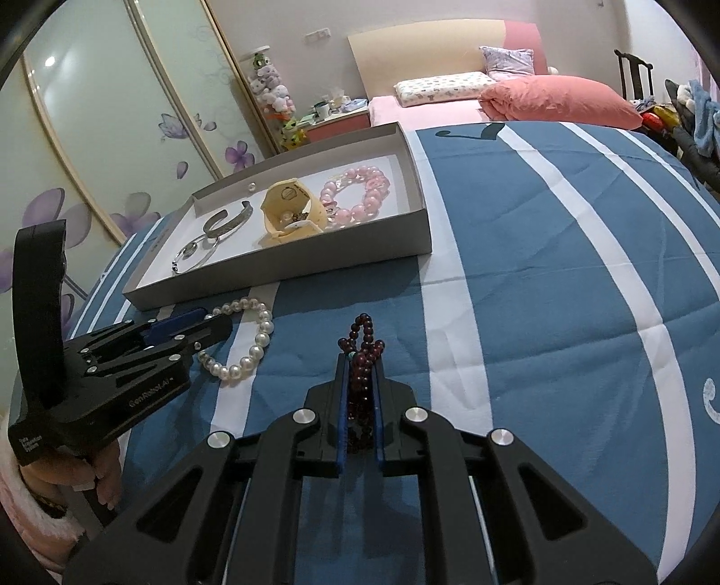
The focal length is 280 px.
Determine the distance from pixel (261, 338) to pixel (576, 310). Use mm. 188 mm.
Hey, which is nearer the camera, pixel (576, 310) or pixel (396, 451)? Pixel (396, 451).
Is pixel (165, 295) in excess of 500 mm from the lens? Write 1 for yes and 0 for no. 0
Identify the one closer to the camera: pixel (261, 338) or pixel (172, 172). Pixel (261, 338).
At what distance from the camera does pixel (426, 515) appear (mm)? 44 mm.
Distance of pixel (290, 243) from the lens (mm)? 170 mm.
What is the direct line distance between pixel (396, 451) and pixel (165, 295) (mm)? 255 mm.
